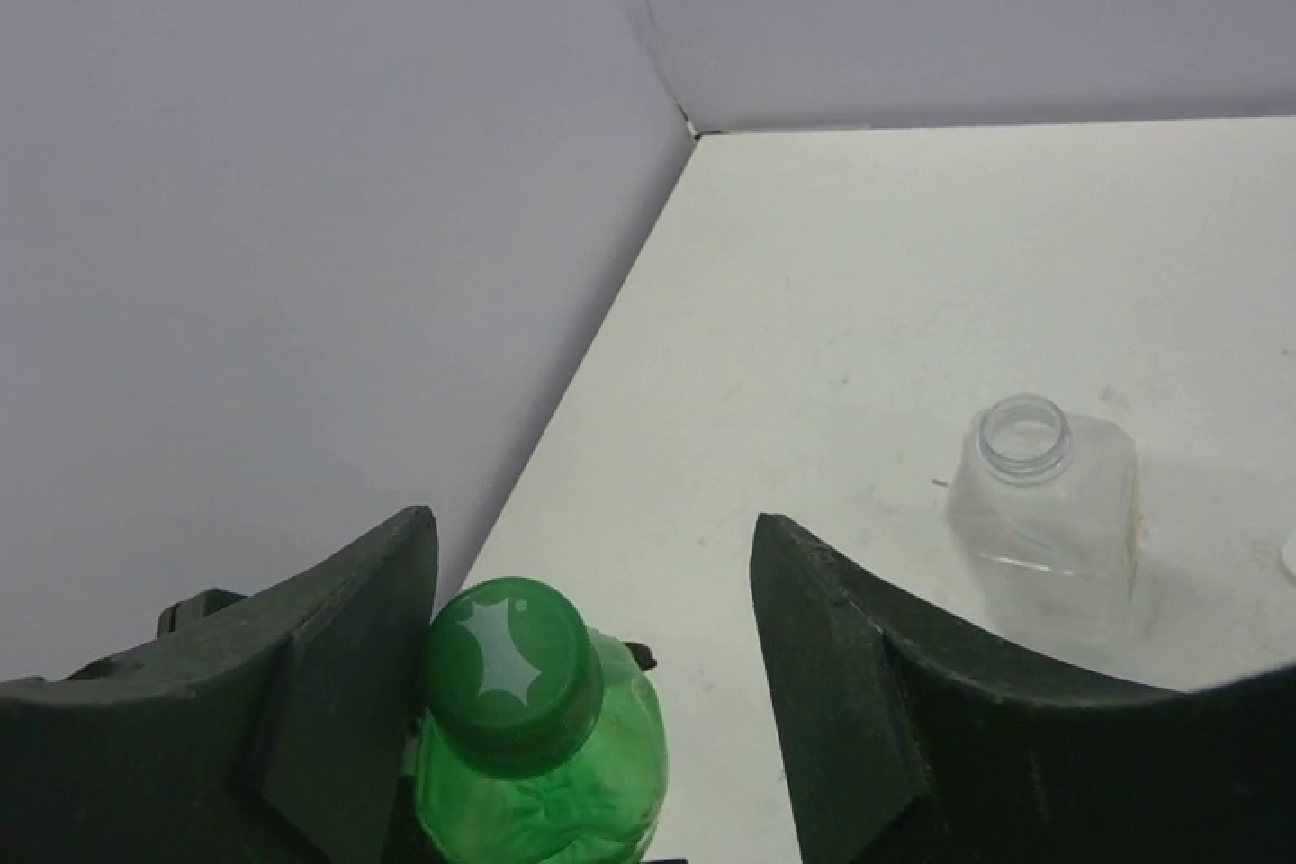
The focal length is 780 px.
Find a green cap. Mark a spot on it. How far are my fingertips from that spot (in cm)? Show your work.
Where the fingertips would meet: at (592, 526), depth: about 14.9 cm
Green cap: at (510, 661), depth: about 12.7 cm
Forward = object depth - fingertip depth = 12.7 - 14.9 = -2.2 cm
Right of the fingertips: about -1.3 cm
Down from the fingertips: about 1.9 cm
Straight-line distance = sqrt(forward^2 + right^2 + down^2) = sqrt((-2.2)^2 + (-1.3)^2 + 1.9^2) = 3.2 cm
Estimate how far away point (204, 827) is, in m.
0.064
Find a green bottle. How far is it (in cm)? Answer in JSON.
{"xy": [542, 747], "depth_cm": 12.6}
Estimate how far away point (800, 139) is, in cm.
82.7
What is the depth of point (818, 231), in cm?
75.4
